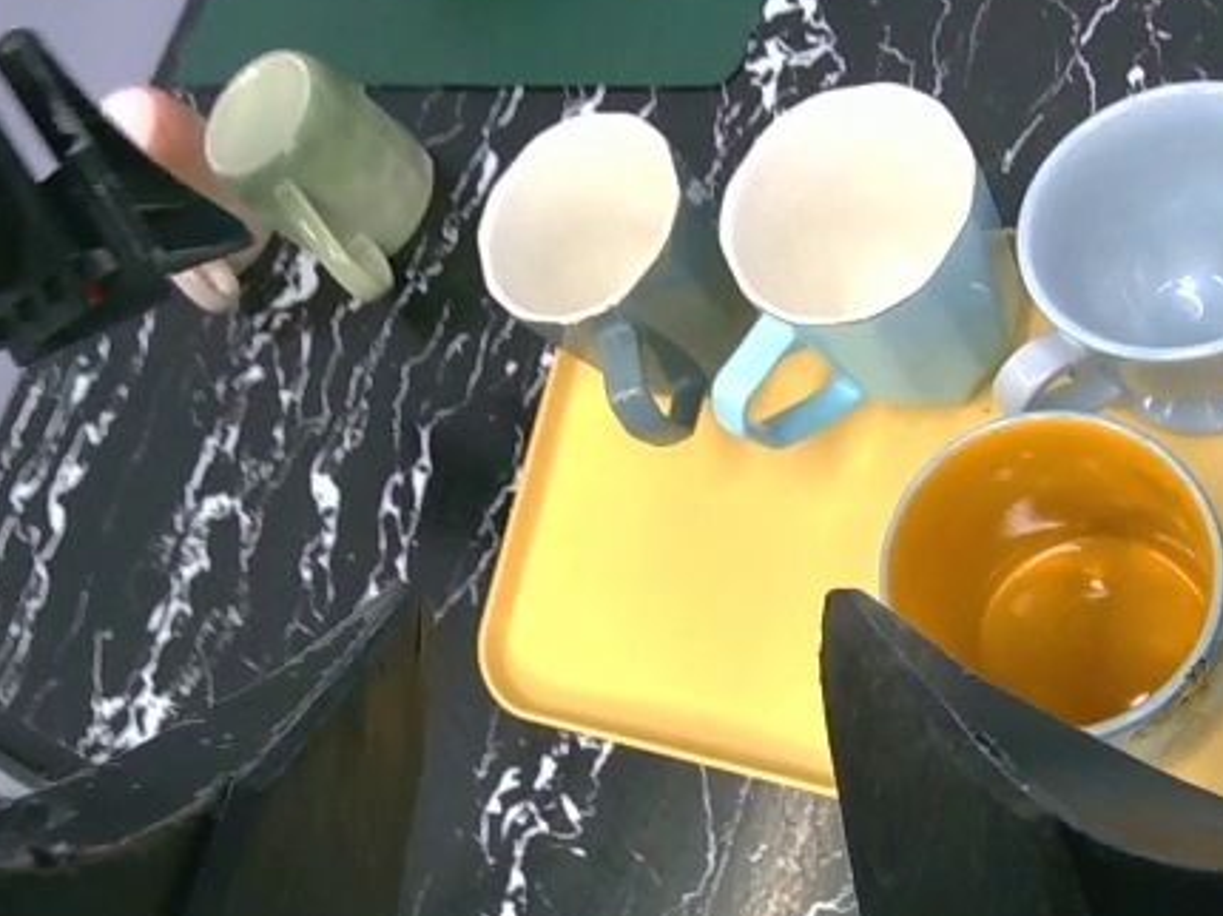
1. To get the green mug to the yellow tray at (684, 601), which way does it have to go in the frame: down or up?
down
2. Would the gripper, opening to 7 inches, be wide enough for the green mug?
yes
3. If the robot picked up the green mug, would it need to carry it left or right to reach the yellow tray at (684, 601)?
right
